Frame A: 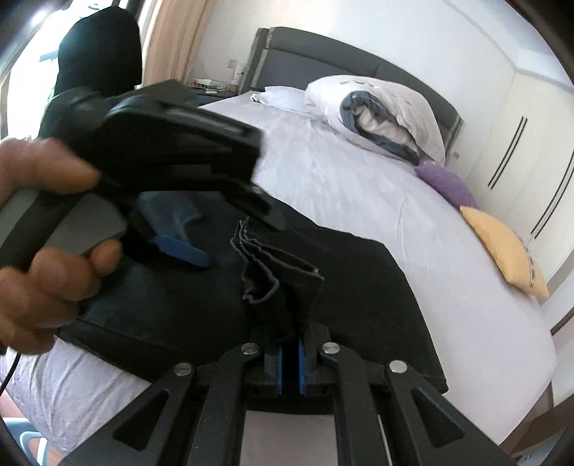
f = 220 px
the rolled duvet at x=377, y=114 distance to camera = 830 millimetres
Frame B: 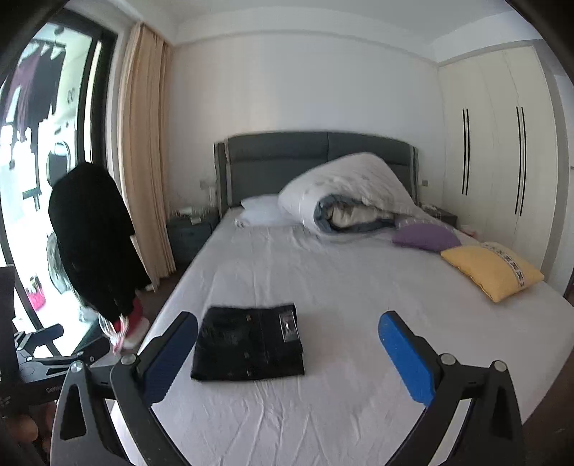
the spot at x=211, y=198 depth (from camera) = 2123 millimetres
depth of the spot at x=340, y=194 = 1106 millimetres
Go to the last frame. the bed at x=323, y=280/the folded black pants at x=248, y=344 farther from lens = the bed
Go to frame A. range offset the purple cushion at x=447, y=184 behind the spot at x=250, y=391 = 716 millimetres
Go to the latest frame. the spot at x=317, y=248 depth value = 1065 millimetres
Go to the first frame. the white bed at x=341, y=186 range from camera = 452 millimetres
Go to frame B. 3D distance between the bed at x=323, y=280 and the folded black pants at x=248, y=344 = 414 millimetres
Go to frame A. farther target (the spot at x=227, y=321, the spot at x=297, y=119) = the spot at x=297, y=119
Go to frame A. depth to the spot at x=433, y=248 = 397 millimetres
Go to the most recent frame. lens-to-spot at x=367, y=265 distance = 883 millimetres
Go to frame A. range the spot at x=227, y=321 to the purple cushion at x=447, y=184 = 1059 millimetres
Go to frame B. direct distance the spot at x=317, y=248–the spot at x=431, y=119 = 2313 millimetres
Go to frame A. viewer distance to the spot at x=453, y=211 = 706 millimetres
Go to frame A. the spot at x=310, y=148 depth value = 596 millimetres
